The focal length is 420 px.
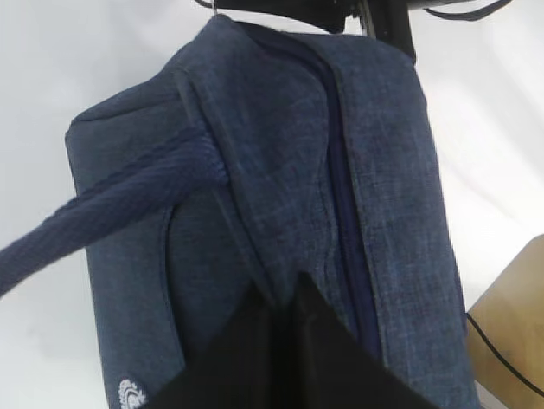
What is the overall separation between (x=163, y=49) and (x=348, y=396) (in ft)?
1.261

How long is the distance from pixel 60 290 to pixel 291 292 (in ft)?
1.013

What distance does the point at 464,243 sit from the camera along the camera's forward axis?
44.1 cm

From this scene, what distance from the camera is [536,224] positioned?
46.3cm

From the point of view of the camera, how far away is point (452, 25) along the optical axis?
465 millimetres

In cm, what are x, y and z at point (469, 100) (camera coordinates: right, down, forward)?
(21.3, -11.2, 45.9)

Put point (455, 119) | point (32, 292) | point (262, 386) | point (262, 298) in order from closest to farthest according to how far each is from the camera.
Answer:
1. point (262, 386)
2. point (262, 298)
3. point (32, 292)
4. point (455, 119)

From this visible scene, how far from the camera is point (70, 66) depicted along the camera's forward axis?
37.1 centimetres

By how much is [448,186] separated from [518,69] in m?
0.167

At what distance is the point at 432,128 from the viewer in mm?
446

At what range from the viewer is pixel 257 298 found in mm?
100

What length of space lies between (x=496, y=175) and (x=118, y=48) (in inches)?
15.81

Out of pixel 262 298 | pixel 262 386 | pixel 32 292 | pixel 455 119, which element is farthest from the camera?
pixel 455 119

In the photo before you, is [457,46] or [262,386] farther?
[457,46]

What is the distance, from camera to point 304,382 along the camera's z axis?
7.2 centimetres

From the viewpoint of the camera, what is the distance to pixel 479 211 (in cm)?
44.9

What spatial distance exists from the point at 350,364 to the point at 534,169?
1.590 feet

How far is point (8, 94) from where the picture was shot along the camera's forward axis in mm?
357

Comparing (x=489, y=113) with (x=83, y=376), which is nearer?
(x=83, y=376)

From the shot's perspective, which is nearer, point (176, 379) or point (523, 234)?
point (176, 379)

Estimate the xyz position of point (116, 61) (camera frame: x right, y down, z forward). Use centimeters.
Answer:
(-13.9, -12.8, 38.0)

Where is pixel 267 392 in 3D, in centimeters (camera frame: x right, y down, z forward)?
(-0.1, 3.0, 6.9)
